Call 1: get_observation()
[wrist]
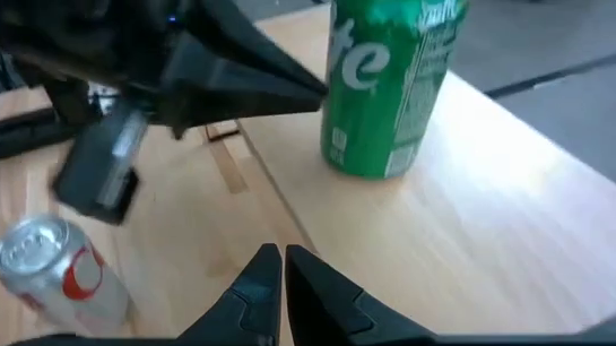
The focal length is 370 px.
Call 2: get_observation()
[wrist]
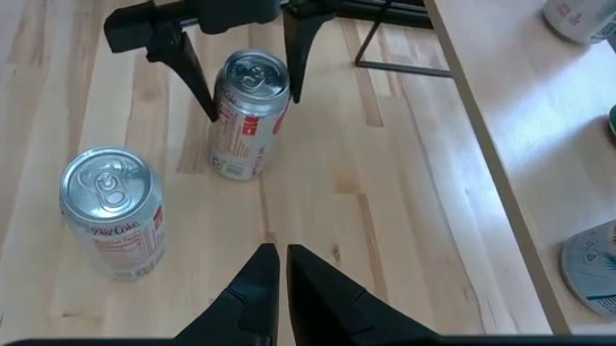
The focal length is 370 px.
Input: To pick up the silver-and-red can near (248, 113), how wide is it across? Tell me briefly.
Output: About 54 mm.
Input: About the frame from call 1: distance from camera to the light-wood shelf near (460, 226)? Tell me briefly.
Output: Maybe 217 mm.
